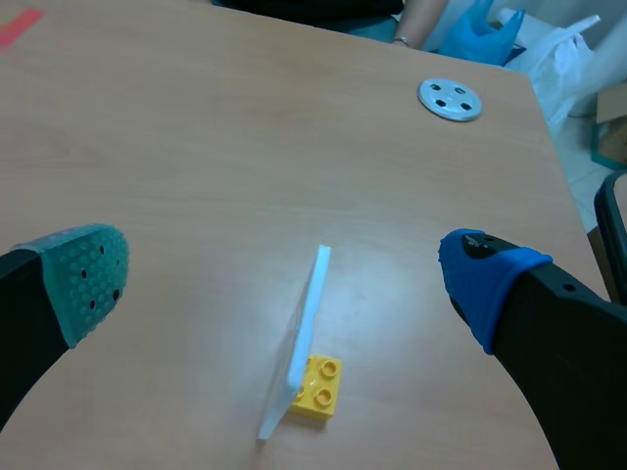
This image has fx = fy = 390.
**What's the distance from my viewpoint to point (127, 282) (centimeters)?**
26.9 cm

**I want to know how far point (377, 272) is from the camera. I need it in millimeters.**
312 mm

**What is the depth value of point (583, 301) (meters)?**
0.068 m

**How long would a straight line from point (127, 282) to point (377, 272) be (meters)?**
0.188 m

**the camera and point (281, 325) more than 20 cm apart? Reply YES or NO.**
YES

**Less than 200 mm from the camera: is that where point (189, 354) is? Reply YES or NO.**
NO

